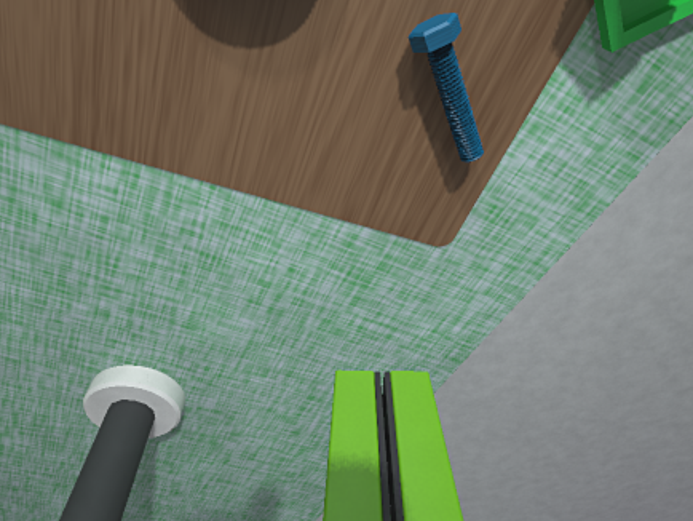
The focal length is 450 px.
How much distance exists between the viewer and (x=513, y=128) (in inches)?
11.76

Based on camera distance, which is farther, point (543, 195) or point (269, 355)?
point (269, 355)

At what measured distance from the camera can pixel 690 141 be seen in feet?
3.973

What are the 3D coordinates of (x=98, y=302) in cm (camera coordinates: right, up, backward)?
(-20.8, -3.5, -37.9)

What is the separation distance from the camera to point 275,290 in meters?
0.378

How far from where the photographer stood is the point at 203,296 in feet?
1.245

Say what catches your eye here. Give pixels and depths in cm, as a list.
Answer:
- bolt [449,80]: 26.0 cm

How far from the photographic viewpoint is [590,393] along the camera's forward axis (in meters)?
1.880

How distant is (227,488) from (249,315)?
30.1 cm

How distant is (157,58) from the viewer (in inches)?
10.38

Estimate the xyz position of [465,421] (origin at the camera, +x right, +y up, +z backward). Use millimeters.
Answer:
(507, -684, -1964)

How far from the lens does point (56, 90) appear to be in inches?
10.73

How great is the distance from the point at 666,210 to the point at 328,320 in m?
1.363

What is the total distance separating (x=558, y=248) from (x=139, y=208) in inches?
12.68

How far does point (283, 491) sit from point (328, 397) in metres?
0.199

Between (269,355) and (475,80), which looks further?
(269,355)

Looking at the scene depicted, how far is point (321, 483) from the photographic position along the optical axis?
57.4 cm
